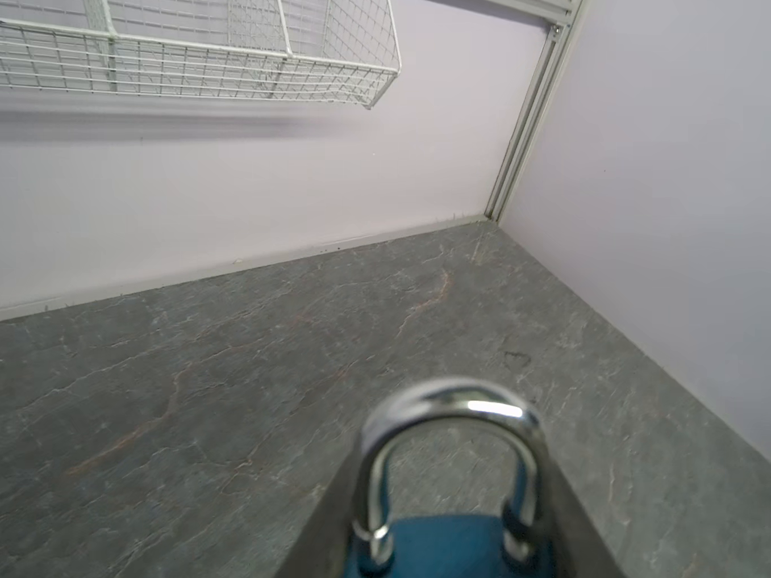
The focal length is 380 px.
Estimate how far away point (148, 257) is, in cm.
48.5
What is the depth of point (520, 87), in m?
0.740
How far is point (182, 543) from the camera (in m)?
0.301
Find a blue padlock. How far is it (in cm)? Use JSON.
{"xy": [440, 558], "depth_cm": 7.0}
